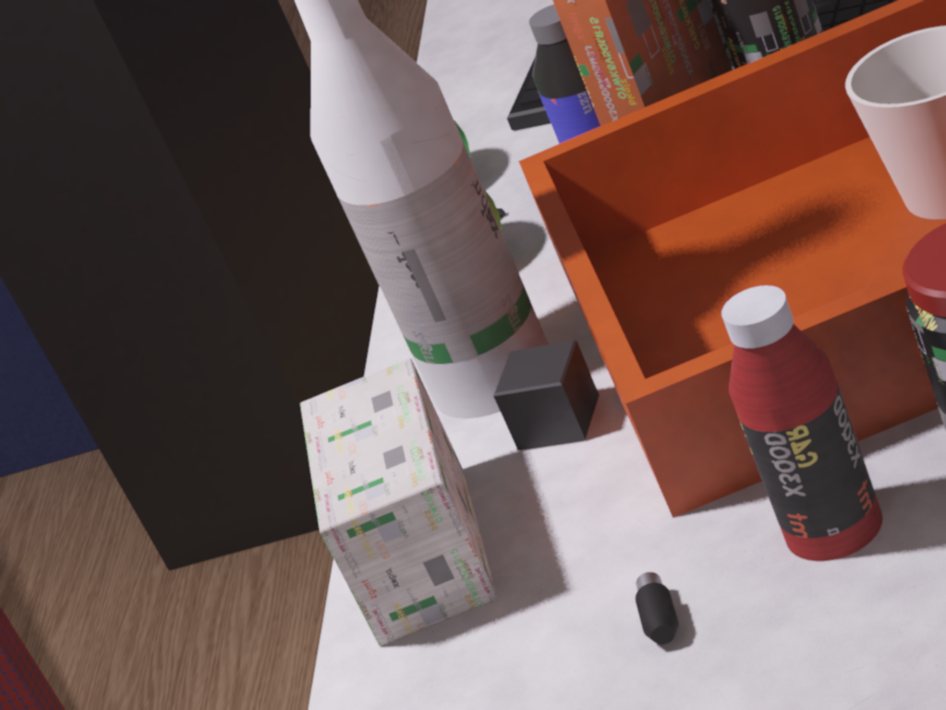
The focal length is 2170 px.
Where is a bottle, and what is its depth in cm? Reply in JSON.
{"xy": [798, 430], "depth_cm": 99.3}
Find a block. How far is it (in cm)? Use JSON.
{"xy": [547, 396], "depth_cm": 117.7}
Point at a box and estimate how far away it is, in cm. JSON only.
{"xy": [394, 503], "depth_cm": 106.6}
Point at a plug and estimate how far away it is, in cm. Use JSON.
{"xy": [656, 608], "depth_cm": 102.4}
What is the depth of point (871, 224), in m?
1.26
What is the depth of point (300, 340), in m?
2.89
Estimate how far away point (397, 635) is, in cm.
110.5
